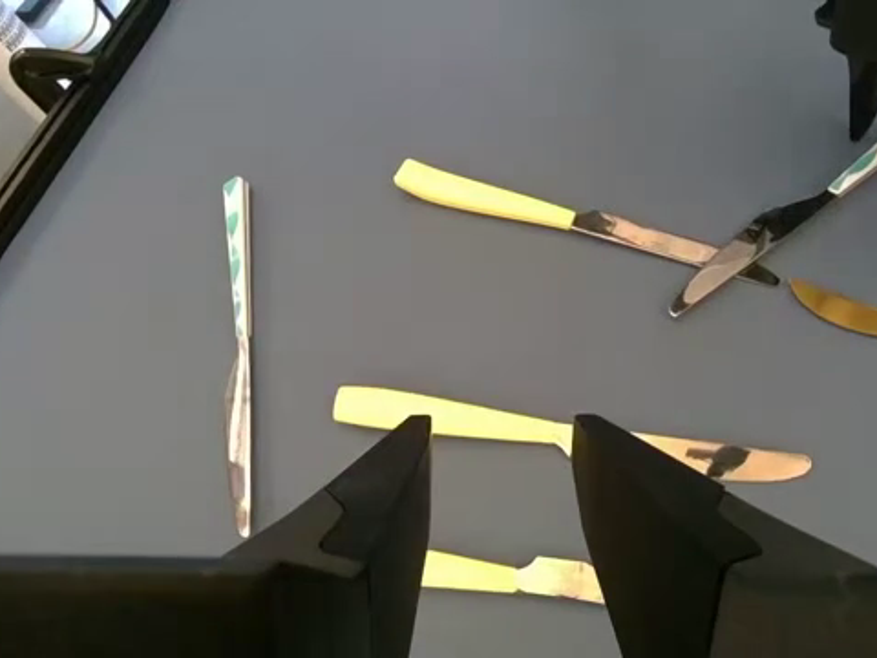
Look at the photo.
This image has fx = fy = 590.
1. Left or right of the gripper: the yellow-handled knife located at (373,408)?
left
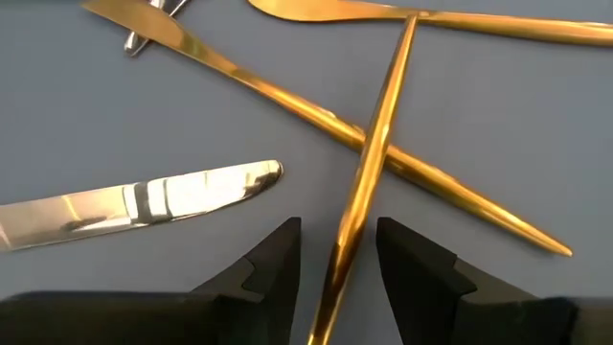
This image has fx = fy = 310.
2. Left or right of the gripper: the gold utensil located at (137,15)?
left
